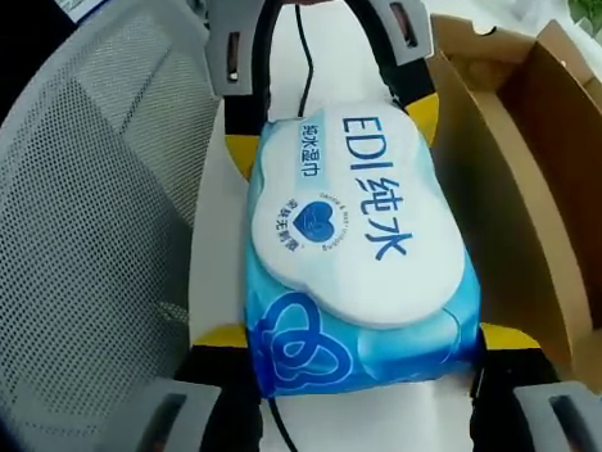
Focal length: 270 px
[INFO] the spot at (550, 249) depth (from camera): 15.1 cm.
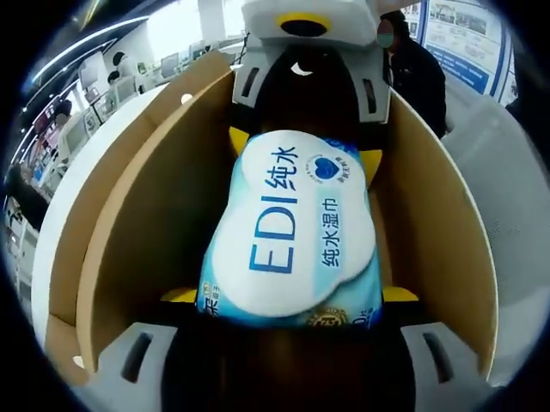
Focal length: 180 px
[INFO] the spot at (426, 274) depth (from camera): 8.0 cm.
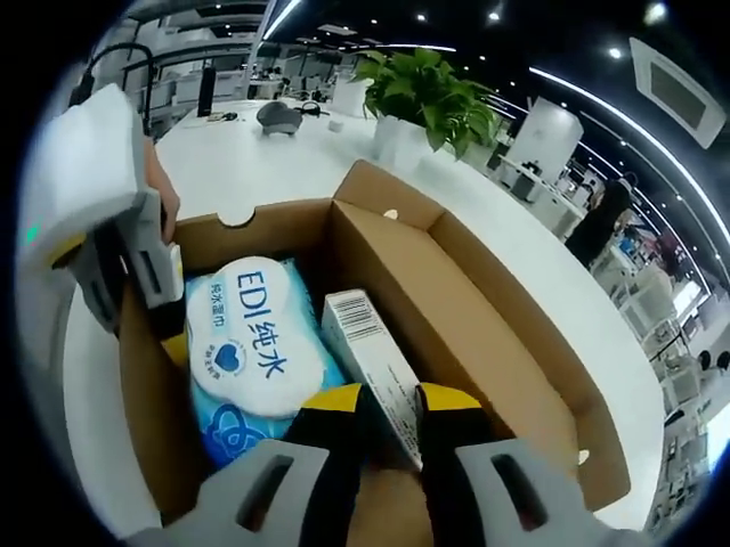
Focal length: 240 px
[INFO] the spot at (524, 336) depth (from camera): 21.3 cm.
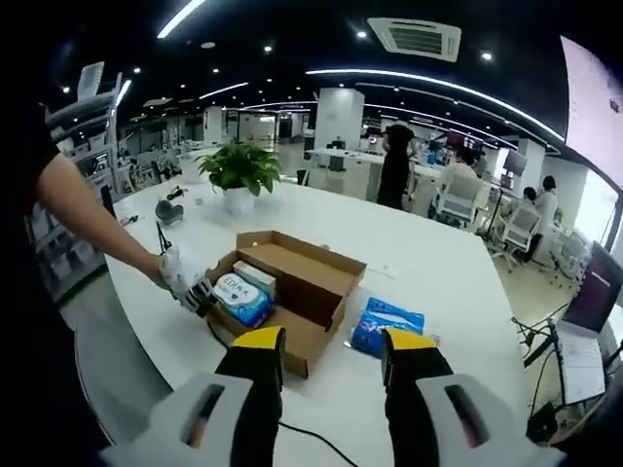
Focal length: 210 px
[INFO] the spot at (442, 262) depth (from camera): 67.6 cm.
